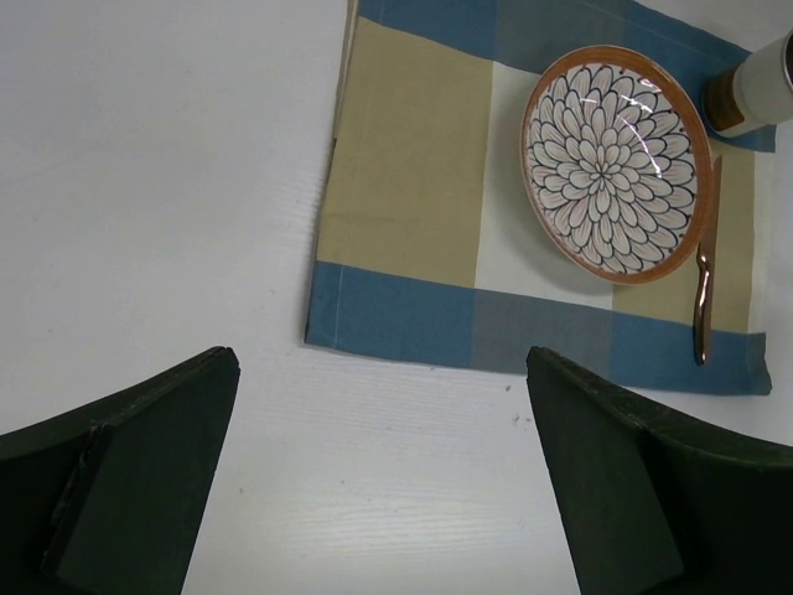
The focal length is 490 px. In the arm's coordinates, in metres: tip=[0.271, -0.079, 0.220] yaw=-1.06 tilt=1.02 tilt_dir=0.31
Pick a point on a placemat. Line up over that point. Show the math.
Placemat: pixel (439, 269)
Going straight down, the gripper lands at: (299, 354)
Gap right in the picture: about 0.107 m
Gap up in the picture: about 0.066 m
Picture right, in the arm's axes = (cos(yaw), sin(yaw)) = (cos(-1.06), sin(-1.06)) = (0.489, -0.872)
Picture up, in the arm's axes = (-sin(yaw), cos(yaw)) = (0.872, 0.489)
Move = gap right * picture right + gap up * picture up = 0.107 * (0.489, -0.872) + 0.066 * (0.872, 0.489) = (0.110, -0.061) m
Goal = tip + move = (0.271, -0.079) + (0.110, -0.061) = (0.381, -0.140) m
Distance to move = sqrt(0.110^2 + (-0.061)^2) = 0.126 m
Lined up before the move (within 0.02 m)? 0.126 >= 0.02, so no
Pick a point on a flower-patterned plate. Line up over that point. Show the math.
Flower-patterned plate: pixel (617, 172)
Going straight down, the gripper lands at: (299, 354)
Gap right in the picture: about 0.280 m
Gap up in the picture: about 0.163 m
Picture right, in the arm's axes = (cos(yaw), sin(yaw)) = (cos(-1.06), sin(-1.06)) = (0.489, -0.872)
Picture up, in the arm's axes = (-sin(yaw), cos(yaw)) = (0.872, 0.489)
Move = gap right * picture right + gap up * picture up = 0.280 * (0.489, -0.872) + 0.163 * (0.872, 0.489) = (0.279, -0.164) m
Goal = tip + move = (0.271, -0.079) + (0.279, -0.164) = (0.550, -0.243) m
Distance to move = sqrt(0.279^2 + (-0.164)^2) = 0.324 m
Lined up before the move (within 0.02 m)? 0.324 >= 0.02, so no
